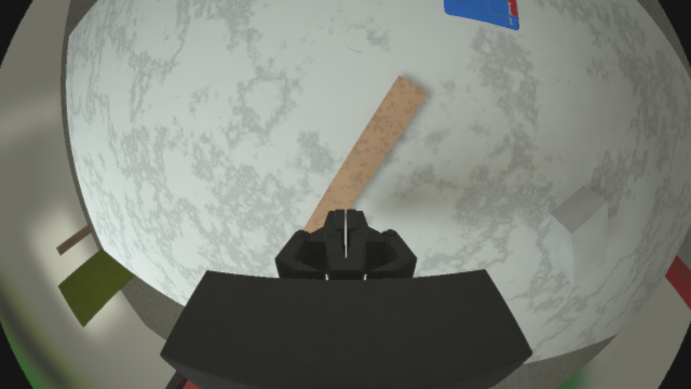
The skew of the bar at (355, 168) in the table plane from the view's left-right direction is 60 deg.
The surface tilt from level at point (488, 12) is 0 deg.
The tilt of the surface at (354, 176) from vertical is 90 deg.
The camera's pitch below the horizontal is 64 deg.
